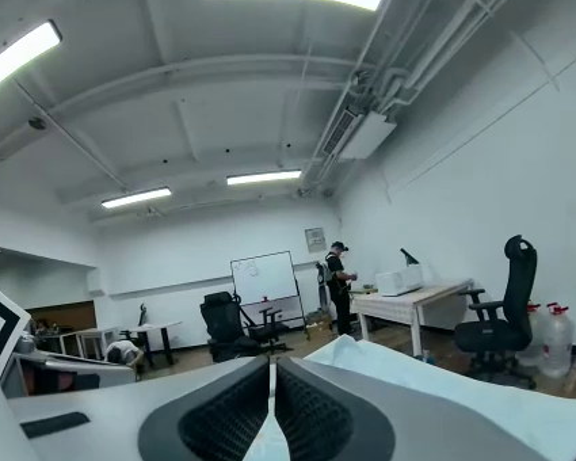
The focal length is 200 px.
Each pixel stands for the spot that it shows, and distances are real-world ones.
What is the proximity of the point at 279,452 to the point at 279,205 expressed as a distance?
464.2 centimetres

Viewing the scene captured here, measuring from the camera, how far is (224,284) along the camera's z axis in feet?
13.657

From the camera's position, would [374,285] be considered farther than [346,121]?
Yes

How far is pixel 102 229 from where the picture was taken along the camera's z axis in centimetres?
387.9

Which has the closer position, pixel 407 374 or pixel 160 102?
pixel 407 374

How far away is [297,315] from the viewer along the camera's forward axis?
13.178 feet

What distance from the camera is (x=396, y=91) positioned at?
1979 mm

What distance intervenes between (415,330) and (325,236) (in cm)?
332.3

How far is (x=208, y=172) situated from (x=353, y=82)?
99.27 inches

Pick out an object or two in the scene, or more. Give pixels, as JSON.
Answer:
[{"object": "tablecloth", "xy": [454, 393]}]

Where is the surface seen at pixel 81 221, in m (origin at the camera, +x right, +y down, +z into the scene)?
(-4.368, -0.353, 3.222)

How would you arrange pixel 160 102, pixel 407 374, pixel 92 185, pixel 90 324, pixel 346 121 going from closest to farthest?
1. pixel 407 374
2. pixel 160 102
3. pixel 346 121
4. pixel 92 185
5. pixel 90 324

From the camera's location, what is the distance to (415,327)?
5.190 feet

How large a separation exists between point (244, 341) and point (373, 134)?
3156mm

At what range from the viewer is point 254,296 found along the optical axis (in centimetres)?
376.5

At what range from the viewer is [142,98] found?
5.976 ft

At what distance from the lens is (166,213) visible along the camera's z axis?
168.79 inches

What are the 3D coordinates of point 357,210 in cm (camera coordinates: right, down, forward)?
(140.6, -41.7, 414.1)
